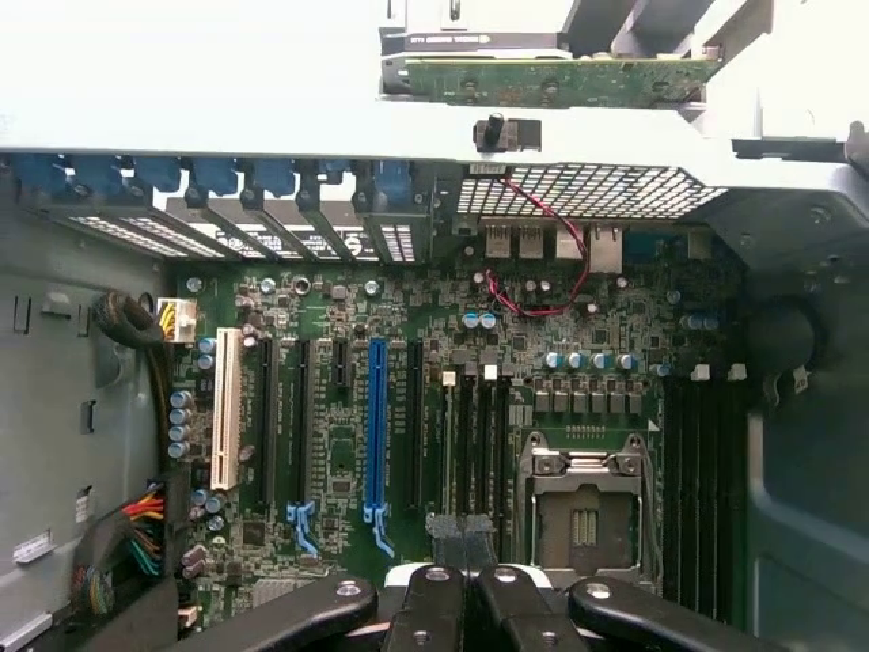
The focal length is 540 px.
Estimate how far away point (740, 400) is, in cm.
29.8
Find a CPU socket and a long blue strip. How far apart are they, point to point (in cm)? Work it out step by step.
CPU socket: at (584, 504), depth ≈ 29.3 cm
Long blue strip: at (376, 423), depth ≈ 29.0 cm
Gap in the image plane ≈ 12.3 cm
Depth gap = 29.3 − 29.0 = 0.3 cm
Total distance = √(gap in the image plane² + depth gap²) = √(12.3² + 0.3²) = 12.3 cm
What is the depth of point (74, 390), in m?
0.229
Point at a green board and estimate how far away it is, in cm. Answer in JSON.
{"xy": [564, 76], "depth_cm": 25.6}
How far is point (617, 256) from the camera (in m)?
0.274
